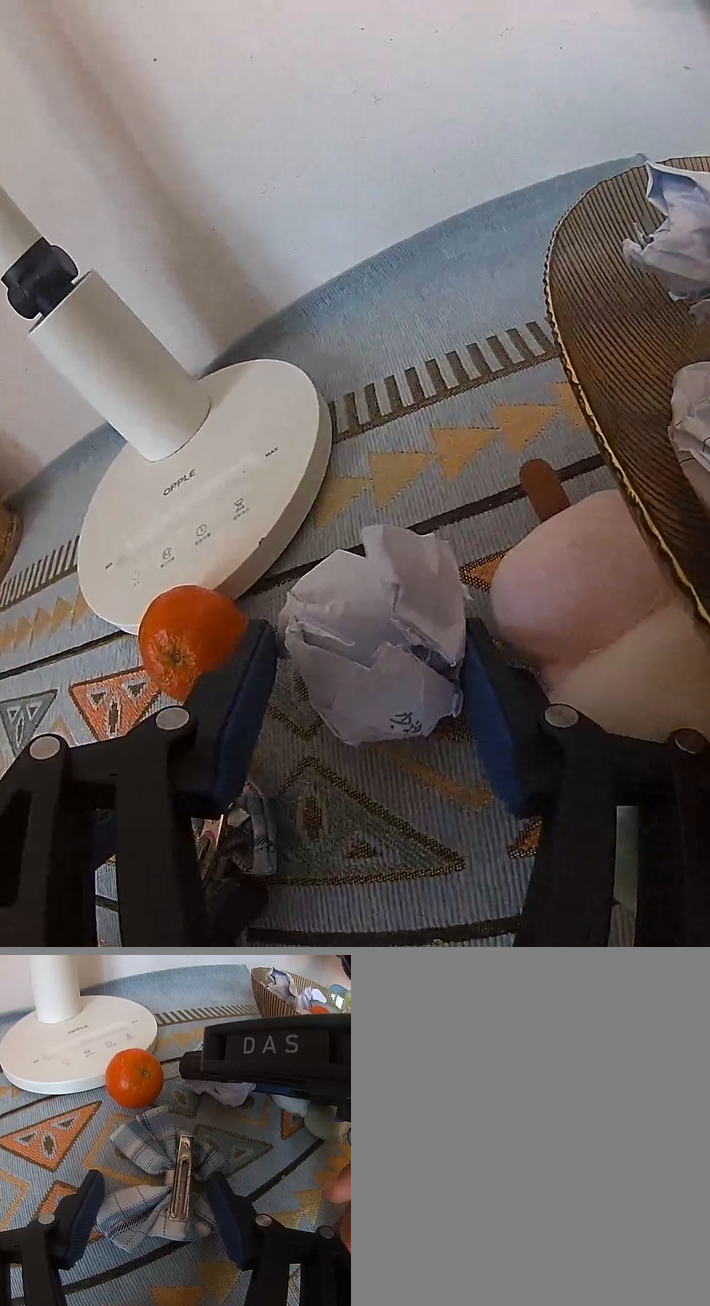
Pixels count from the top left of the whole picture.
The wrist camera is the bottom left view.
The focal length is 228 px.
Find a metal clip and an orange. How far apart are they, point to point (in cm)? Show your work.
Metal clip: pixel (180, 1181), depth ≈ 11.5 cm
Orange: pixel (135, 1078), depth ≈ 13.8 cm
Difference in the image plane ≈ 6.3 cm
Depth difference = 13.8 - 11.5 = 2.3 cm
Distance = √(difference in the image plane² + depth difference²) = √(6.3² + 2.3²) = 6.7 cm
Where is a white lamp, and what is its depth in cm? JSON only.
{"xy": [79, 1047], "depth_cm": 17.5}
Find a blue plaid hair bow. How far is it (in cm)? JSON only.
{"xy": [135, 1214], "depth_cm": 10.6}
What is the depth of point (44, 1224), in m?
0.069
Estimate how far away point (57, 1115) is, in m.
0.153
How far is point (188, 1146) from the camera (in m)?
0.126
